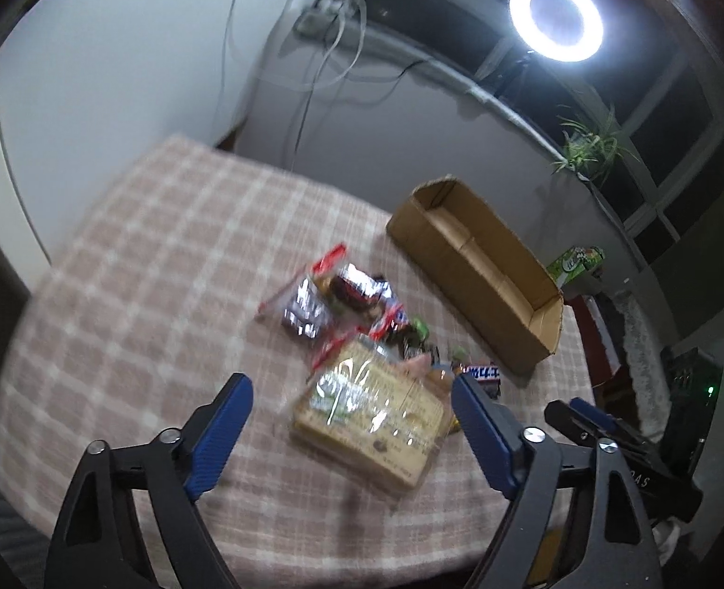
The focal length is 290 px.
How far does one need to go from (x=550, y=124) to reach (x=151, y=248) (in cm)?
102.1

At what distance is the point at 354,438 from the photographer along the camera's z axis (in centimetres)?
17.6

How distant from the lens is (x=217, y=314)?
21.3 centimetres

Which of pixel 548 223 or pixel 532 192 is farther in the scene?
pixel 548 223

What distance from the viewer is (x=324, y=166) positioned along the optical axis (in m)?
0.740

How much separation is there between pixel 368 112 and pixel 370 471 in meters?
0.713

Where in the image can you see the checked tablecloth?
[147, 248]

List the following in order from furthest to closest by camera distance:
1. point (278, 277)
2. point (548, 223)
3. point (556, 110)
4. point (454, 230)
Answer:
point (548, 223) > point (556, 110) > point (454, 230) > point (278, 277)

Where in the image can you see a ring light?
(554, 20)

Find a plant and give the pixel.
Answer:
[588,144]

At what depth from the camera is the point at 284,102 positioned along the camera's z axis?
0.589 metres

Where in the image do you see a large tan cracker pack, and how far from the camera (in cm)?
(371,417), 18.8 cm

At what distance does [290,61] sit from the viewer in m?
0.498

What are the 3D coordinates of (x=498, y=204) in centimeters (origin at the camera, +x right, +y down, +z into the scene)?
(41.0, -27.1, 77.0)

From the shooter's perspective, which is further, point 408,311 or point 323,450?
point 408,311

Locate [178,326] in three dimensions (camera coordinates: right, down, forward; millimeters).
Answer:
(-142, 25, 191)

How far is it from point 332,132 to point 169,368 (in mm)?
679

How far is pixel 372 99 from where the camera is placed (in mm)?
578

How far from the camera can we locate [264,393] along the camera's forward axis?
0.197 m

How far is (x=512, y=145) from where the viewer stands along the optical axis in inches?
24.26

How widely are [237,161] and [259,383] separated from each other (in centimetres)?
27.5
